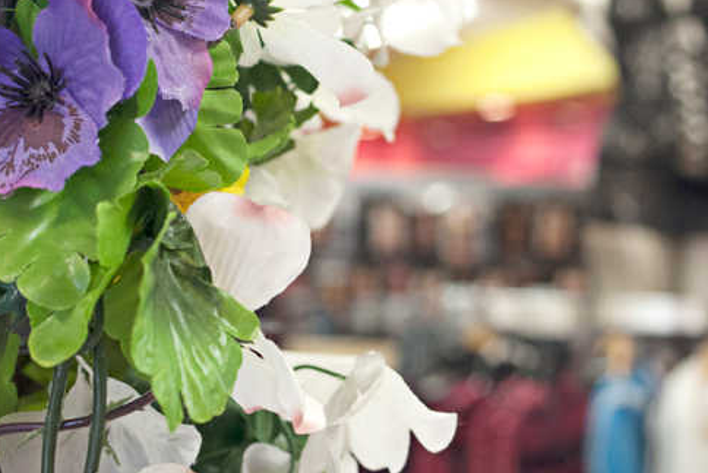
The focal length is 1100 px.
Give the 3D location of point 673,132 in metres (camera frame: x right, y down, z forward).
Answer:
(0.82, -0.27, 2.82)

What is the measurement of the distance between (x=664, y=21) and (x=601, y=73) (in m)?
1.83

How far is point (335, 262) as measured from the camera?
19.6 feet

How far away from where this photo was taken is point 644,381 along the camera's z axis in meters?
2.17

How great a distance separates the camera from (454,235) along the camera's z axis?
6032 mm

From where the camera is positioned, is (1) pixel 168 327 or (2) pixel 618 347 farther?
(2) pixel 618 347

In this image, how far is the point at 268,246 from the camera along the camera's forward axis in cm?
43

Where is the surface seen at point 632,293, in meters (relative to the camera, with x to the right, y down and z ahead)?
(0.84, 0.17, 3.30)

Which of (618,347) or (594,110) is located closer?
(618,347)

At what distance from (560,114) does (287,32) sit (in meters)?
5.27

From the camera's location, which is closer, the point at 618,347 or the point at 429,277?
the point at 618,347

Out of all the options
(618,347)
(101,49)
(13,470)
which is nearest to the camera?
(101,49)

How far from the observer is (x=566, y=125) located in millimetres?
6022

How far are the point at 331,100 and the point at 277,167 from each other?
5 cm

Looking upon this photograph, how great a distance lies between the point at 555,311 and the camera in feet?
9.61

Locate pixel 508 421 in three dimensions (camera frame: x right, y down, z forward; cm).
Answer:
(29, 35, 209)

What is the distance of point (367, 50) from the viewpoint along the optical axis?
59 centimetres

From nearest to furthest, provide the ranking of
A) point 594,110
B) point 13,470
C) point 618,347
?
1. point 13,470
2. point 618,347
3. point 594,110

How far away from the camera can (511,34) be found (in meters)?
5.05

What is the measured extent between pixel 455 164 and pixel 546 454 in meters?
4.48

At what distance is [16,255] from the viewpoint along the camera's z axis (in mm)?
397

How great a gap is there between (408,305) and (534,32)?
6.48 feet

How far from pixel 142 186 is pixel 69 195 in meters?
0.03
